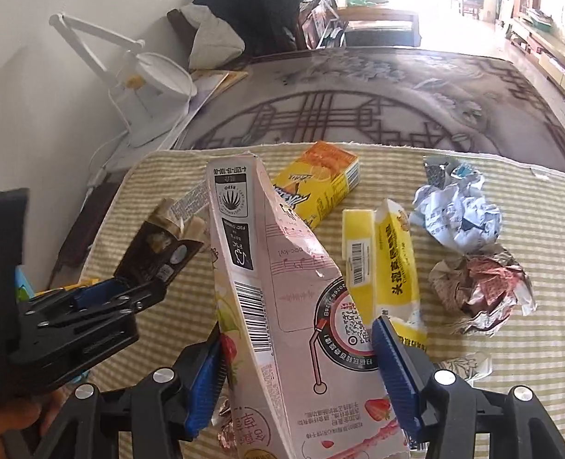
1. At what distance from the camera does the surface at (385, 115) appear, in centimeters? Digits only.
37.5
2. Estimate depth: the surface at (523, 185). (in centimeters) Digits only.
24.9
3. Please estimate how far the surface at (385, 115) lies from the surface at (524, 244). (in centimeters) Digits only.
26.2
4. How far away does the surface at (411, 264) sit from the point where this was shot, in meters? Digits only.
0.205
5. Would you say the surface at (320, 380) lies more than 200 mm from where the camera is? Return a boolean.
false
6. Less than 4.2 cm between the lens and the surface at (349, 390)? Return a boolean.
false
